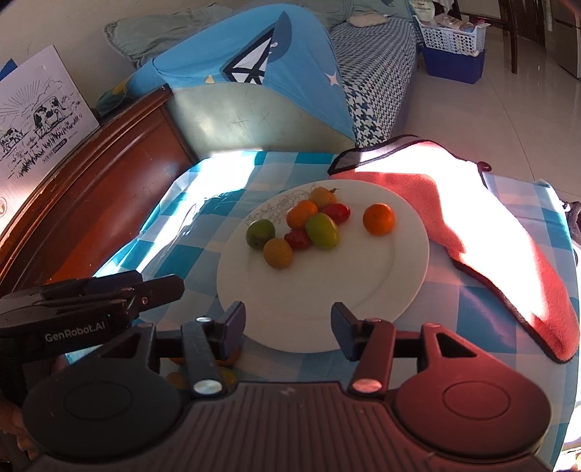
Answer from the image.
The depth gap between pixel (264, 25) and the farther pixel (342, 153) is 9.8 cm.
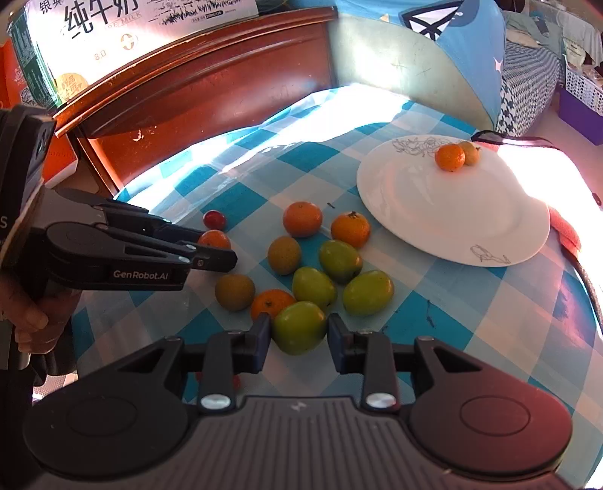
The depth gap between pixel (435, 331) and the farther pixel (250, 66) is 19.2 cm.
